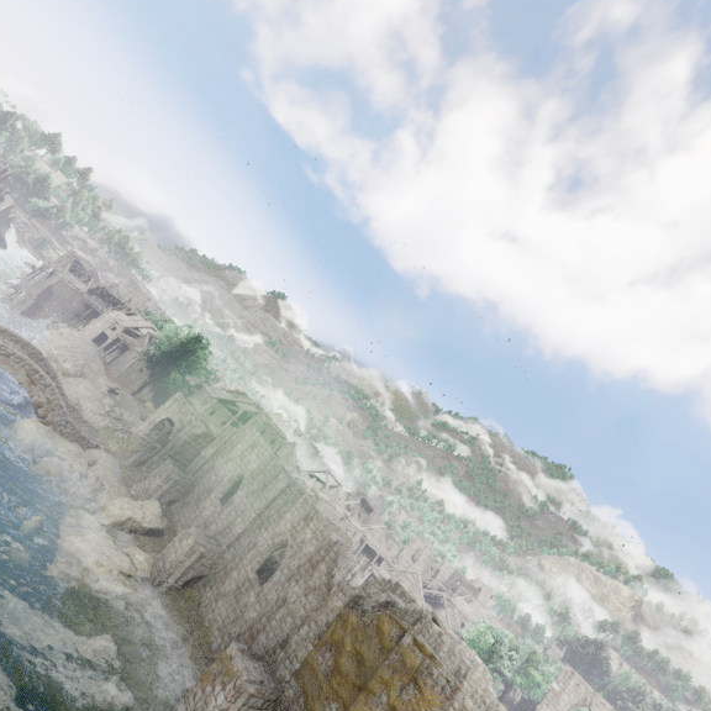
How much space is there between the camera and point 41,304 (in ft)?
255

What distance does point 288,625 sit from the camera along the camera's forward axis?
924 inches

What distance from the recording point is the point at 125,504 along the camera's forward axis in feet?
97.0

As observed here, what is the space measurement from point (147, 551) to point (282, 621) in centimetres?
1190

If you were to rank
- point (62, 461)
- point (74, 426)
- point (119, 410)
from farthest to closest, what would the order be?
1. point (119, 410)
2. point (74, 426)
3. point (62, 461)

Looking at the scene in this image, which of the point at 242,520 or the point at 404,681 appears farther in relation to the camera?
the point at 242,520

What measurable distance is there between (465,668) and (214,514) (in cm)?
2103

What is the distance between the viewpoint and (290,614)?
23.8 metres

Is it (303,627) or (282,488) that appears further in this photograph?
(282,488)

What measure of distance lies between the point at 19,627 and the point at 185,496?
16628 mm

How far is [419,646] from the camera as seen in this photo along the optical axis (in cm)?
1948

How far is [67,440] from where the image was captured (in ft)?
112

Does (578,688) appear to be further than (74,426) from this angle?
Yes

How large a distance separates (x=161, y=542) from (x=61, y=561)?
8485 mm

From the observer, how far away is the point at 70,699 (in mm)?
17338

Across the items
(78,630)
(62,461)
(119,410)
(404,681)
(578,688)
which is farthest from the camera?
(119,410)

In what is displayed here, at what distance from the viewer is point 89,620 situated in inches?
831

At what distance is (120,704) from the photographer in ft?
59.6

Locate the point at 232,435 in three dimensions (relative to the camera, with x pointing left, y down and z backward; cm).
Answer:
(1147, 746, -3734)

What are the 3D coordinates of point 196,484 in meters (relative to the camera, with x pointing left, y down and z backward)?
(14.01, 11.42, -35.47)

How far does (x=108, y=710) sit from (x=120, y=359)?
5794 centimetres

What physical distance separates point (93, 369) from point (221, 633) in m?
40.7

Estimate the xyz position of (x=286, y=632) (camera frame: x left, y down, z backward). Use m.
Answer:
(3.95, 16.01, -23.20)
